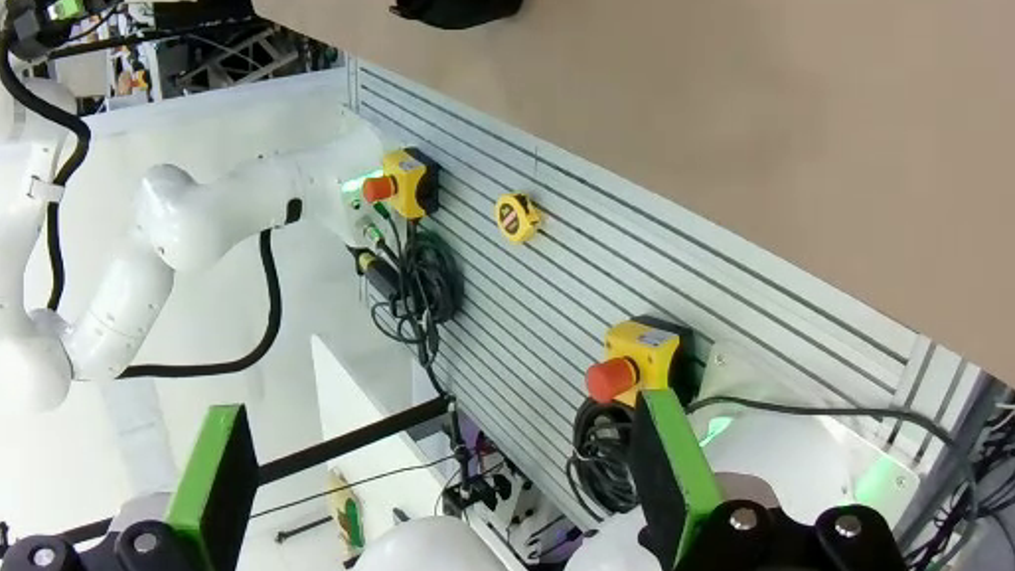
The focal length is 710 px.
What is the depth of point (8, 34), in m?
0.79
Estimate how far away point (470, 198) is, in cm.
97.8
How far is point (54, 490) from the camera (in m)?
1.59
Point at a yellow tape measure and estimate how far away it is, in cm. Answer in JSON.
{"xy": [516, 212], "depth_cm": 85.2}
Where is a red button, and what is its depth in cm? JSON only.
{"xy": [609, 380], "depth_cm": 65.1}
